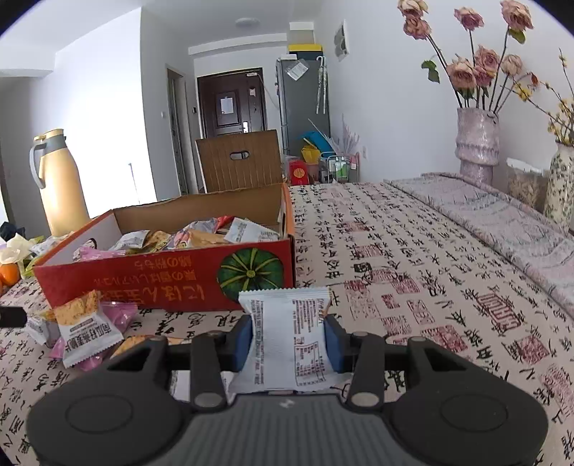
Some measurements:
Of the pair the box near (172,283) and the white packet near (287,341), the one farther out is the box.
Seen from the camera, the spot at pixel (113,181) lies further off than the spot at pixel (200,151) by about 133.0 centimeters.
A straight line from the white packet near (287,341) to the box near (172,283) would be 15.2 centimeters long.
